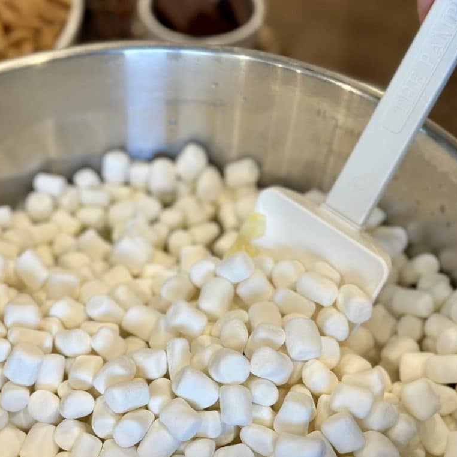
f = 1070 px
- distance from camera to the spatula head at pixel 317,237: 38.0 centimeters
